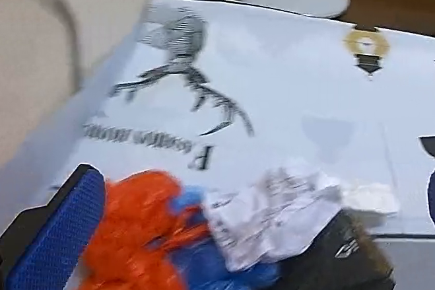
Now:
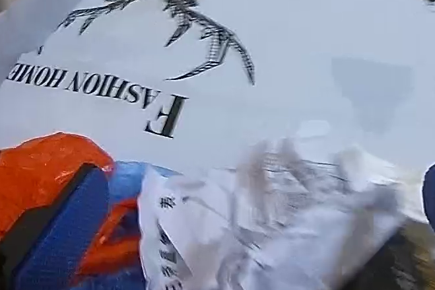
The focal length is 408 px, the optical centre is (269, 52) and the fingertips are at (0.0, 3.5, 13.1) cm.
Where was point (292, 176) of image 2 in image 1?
[287, 184]
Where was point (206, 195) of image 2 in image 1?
[241, 197]
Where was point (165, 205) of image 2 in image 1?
[215, 207]
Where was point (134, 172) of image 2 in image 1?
[192, 191]
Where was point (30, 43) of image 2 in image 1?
[92, 109]
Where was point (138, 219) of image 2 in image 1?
[202, 214]
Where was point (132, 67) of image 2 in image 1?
[173, 127]
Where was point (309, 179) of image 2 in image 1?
[295, 186]
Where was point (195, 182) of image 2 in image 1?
[231, 193]
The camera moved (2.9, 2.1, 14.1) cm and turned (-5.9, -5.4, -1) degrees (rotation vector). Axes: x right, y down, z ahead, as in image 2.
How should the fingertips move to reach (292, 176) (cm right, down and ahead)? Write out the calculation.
Same point in image 1: (287, 184)
Lens distortion: too large to triangulate
Depth ≈ 13.9 cm
Right of the camera ≈ 0.8 cm
Down from the camera ≈ 4.4 cm
Offset = (right, down, depth) − fingertips = (0.8, 4.4, 13.9) − (0.0, 3.5, 13.1) = (0.8, 0.9, 0.8) cm
Would closing now pinch that exact spot? maybe
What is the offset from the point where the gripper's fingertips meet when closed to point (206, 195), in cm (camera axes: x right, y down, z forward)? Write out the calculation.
Same point in image 1: (241, 197)
Lens distortion: small
Corrected for the turn = (241, 197) rotated by (5.9, 5.4, 1) degrees = (278, 151)
Disparity in x = 278 − 206 = 72 px
Pixels from centre = 278 − 269 = 9 px
Depth = (focal length × move right − pixels from centre × move ahead) / disparity = (408 × 2.9 − 9 × 14.1) / 72 = (1183.2 − 126.9) / 72 = 1056.3 / 72 = 14.7 cm
Right of the camera ≈ -2.4 cm
Down from the camera ≈ 5.4 cm
Offset = (right, down, depth) − fingertips = (-2.4, 5.4, 14.7) − (0.0, 3.5, 13.1) = (-2.4, 1.9, 1.6) cm
Would closing now pinch that exact spot? no
